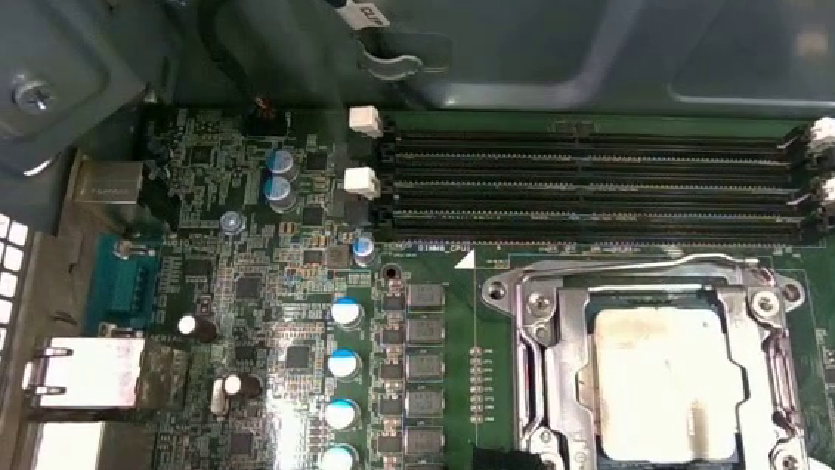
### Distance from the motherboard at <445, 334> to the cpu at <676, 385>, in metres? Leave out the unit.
0.069

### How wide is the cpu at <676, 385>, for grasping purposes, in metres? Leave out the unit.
0.046

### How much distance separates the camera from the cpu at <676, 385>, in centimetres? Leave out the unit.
17.0

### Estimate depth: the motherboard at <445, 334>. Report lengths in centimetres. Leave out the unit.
17.9

